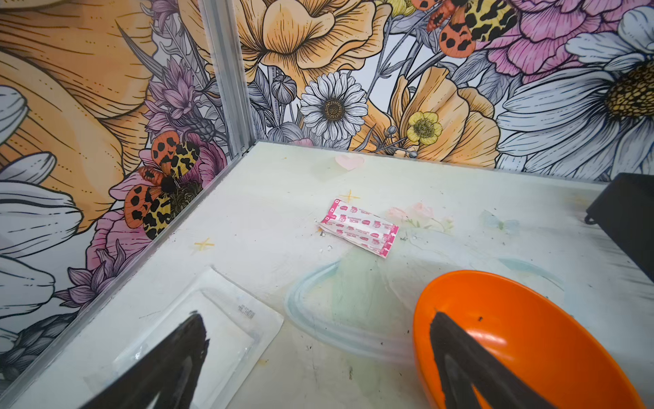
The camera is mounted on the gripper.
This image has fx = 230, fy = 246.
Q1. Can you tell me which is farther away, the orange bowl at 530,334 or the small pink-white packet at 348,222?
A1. small pink-white packet

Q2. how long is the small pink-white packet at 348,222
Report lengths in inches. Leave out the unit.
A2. 3.5

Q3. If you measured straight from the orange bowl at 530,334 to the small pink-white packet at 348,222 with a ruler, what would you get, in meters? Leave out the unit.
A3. 0.183

